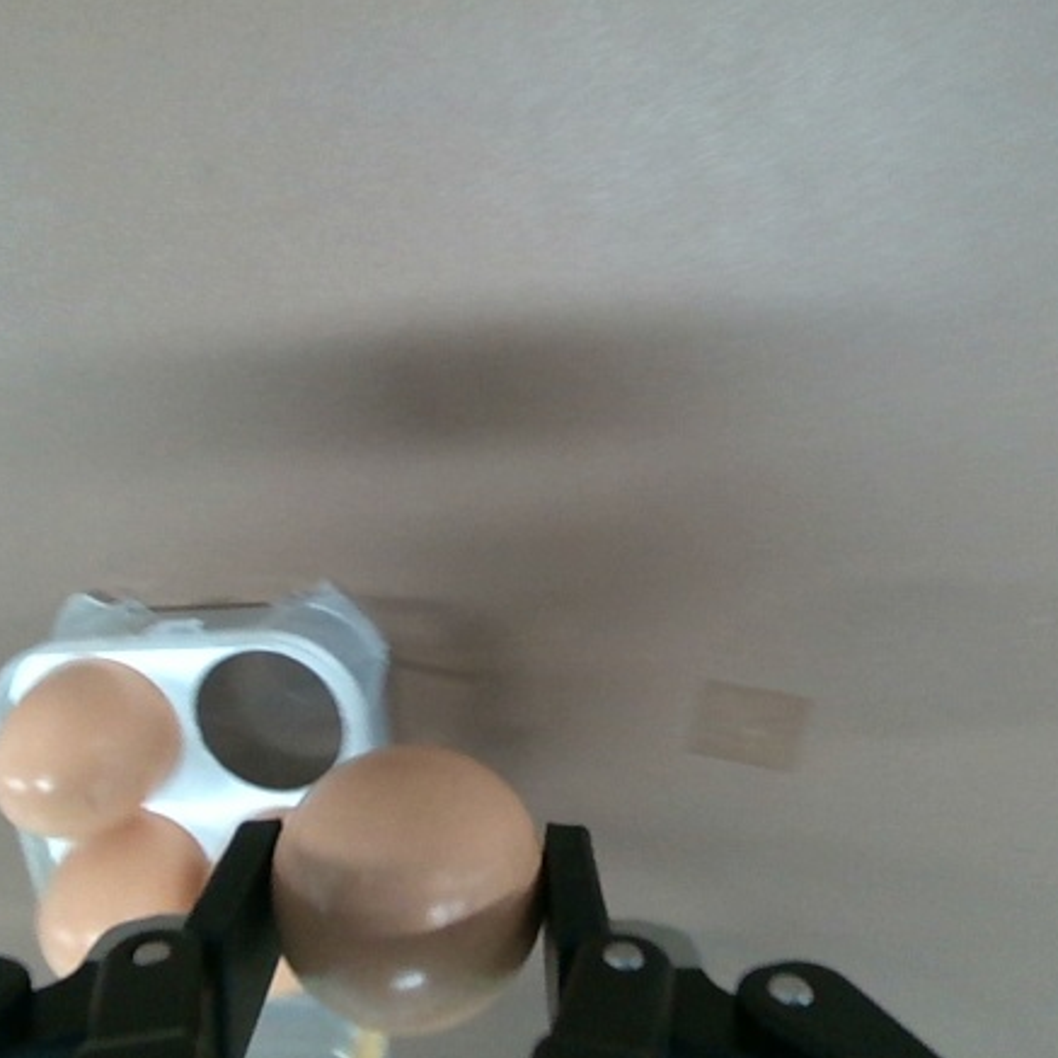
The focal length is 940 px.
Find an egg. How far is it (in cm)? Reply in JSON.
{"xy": [407, 858], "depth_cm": 13.5}
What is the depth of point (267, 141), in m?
0.23
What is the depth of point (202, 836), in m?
0.24
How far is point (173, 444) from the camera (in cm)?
25.3
